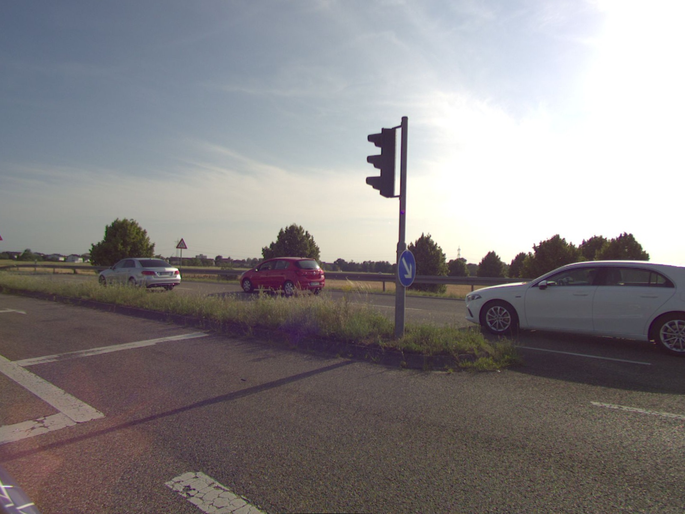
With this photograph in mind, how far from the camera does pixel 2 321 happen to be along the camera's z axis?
32.8 feet

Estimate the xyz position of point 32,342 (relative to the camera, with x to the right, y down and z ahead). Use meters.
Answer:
(-5.52, 1.49, 7.44)

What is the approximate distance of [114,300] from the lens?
40.9 ft

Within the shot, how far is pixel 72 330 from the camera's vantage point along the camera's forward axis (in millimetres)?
8713

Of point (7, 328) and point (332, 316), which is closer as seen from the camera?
point (332, 316)

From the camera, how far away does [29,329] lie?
873cm

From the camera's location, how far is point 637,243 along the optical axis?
52.8m

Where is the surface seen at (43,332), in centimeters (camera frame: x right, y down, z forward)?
(-607, 148, 850)

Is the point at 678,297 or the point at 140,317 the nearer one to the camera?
the point at 678,297

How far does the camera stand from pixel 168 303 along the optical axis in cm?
1104

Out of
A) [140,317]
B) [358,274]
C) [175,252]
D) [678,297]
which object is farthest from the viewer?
[175,252]

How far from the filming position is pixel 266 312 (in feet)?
29.1

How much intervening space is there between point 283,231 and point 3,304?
24520mm

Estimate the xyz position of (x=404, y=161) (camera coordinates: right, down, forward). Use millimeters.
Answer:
(1004, -1521, 7001)

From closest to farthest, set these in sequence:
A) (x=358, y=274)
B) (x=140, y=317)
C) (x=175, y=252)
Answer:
1. (x=140, y=317)
2. (x=358, y=274)
3. (x=175, y=252)

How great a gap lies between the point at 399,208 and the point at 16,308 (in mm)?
12252

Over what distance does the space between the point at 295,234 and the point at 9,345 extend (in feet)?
96.0

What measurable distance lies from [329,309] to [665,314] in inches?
213

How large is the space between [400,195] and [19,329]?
8.35 m

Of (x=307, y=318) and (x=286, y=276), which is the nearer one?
(x=307, y=318)

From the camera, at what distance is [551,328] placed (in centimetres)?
774

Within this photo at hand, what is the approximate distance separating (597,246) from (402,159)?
7169 cm

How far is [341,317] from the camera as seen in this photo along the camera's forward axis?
7.61 metres
